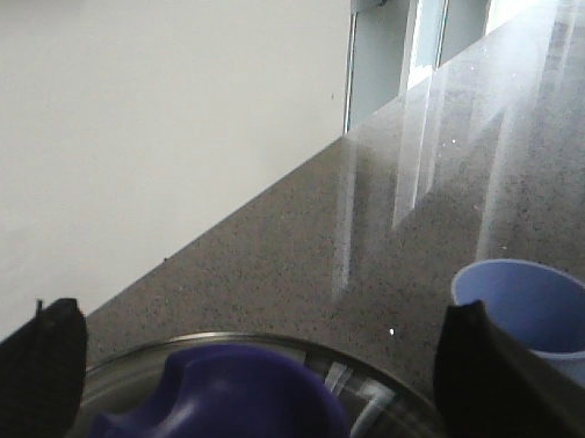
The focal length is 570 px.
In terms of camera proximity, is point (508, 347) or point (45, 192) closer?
point (508, 347)

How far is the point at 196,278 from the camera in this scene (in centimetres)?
51.1

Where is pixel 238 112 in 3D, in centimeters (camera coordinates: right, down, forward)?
(-5.5, -10.8, 57.5)

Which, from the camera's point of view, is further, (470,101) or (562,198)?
(470,101)

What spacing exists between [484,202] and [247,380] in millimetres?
547

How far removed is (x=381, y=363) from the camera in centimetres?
43.4

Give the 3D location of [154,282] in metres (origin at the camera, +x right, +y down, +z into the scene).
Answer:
(-0.121, 0.055, 0.503)

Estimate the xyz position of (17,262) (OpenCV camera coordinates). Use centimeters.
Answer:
(-19.1, 3.0, 39.5)

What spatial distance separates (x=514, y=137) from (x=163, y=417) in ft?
2.521

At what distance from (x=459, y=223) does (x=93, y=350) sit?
0.382 m

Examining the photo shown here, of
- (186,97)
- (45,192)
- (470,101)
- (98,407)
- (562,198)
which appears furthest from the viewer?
(470,101)

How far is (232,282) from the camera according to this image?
1.669 feet

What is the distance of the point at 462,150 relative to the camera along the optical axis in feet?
2.529

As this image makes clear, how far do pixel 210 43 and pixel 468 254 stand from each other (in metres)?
0.313

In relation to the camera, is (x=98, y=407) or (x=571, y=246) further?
(x=571, y=246)

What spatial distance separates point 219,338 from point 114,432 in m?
0.090

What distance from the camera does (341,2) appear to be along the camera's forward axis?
69.2cm

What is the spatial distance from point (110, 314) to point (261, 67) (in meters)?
0.289

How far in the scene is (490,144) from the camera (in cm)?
78.8

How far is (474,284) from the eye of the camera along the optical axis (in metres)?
0.362

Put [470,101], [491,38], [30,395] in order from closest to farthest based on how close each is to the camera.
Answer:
1. [30,395]
2. [470,101]
3. [491,38]

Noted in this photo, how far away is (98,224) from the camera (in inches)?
17.78

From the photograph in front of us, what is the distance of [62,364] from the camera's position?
0.110 metres
